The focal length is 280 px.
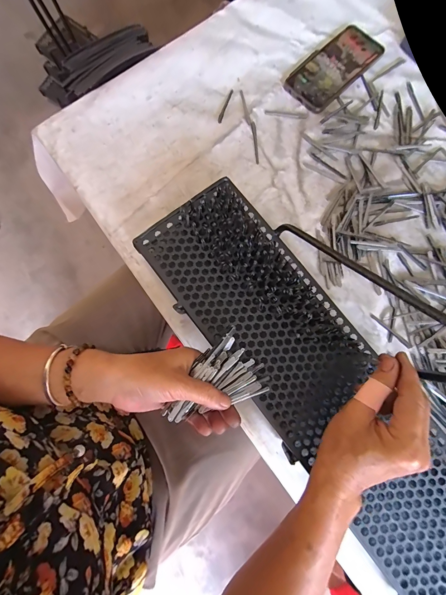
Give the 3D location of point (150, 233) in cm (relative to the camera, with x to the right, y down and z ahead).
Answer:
(-8.6, -7.6, 33.7)

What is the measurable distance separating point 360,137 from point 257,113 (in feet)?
0.544

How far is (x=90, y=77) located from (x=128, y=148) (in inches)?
5.33

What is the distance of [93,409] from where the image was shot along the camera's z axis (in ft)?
1.195

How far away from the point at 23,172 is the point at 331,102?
1.123 metres

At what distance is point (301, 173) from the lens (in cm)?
43.1

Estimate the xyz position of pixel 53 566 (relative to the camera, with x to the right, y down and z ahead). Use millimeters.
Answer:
(-117, 185, 195)

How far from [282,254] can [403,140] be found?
0.305m

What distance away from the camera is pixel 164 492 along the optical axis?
372mm

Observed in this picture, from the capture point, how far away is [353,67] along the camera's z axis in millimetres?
460

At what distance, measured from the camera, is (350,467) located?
0.780 ft

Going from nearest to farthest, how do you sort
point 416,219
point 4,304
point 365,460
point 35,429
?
point 365,460
point 35,429
point 416,219
point 4,304

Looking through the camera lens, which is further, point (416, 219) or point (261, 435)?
point (416, 219)

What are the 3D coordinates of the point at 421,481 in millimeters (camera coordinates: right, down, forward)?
(264, 245, 377)

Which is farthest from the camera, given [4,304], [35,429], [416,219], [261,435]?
[4,304]

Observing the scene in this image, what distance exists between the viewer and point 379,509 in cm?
37.2

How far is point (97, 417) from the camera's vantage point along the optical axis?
1.159 feet

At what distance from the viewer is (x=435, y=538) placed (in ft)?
1.141

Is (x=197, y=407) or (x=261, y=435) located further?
(x=261, y=435)

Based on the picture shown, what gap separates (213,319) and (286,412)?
130 mm

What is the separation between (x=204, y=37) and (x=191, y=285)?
43.2 centimetres

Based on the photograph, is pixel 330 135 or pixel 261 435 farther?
pixel 330 135

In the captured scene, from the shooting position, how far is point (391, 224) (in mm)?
416
